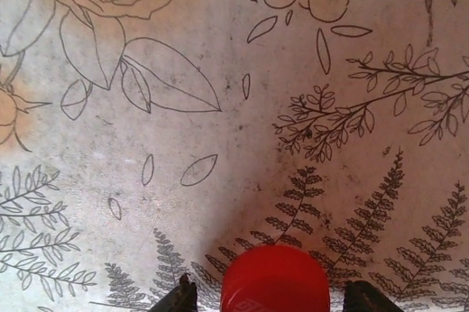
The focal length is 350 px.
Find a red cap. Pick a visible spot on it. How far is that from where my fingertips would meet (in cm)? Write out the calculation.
Where the fingertips would meet: at (272, 301), depth ~ 9.6 cm
Red cap: at (274, 300), depth ~ 9.0 cm
Forward = object depth - fingertip depth = 9.0 - 9.6 = -0.6 cm
Right of the fingertips ~ 0.1 cm
Down from the fingertips ~ -0.2 cm
Total distance = sqrt(forward**2 + right**2 + down**2) = sqrt((-0.6)**2 + 0.1**2 + (-0.2)**2) = 0.6 cm
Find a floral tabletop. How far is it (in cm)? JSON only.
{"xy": [408, 189], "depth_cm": 9.0}
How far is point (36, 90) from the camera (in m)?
0.09
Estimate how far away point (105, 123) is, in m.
0.09
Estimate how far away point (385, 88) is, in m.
0.08
